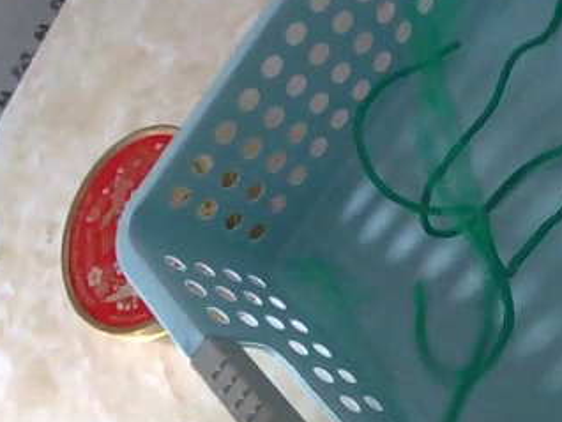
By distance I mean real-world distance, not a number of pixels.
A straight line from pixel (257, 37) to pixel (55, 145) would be 23.5 centimeters long.
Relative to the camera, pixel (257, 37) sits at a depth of 24.6 centimeters.
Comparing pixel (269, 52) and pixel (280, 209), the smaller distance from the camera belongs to pixel (269, 52).
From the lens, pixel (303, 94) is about 27.2 centimeters away.
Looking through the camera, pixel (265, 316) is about 26.3 centimeters away.
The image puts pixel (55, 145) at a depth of 44.1 centimeters.
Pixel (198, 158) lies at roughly 25.9 centimeters from the camera.
